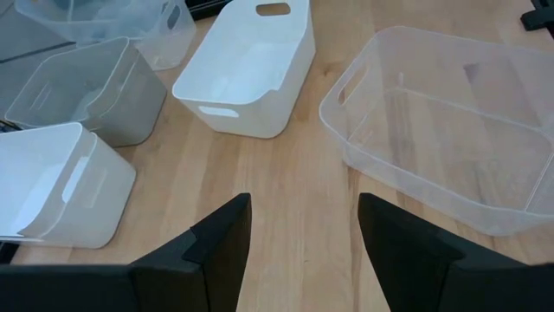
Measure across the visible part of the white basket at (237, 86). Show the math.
Real size ≈ 15.3 cm
Edge pixels: (203, 41), (303, 82)
Size in pixels = √((303 − 203)² + (82 − 41)²) = 108 px
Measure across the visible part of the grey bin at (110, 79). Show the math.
Real size ≈ 21.9 cm
Edge pixels: (33, 75), (163, 100)
Size in pixels = √((163 − 33)² + (100 − 75)²) = 132 px
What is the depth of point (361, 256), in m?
0.268
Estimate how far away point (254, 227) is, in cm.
31.9
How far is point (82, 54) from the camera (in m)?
0.461
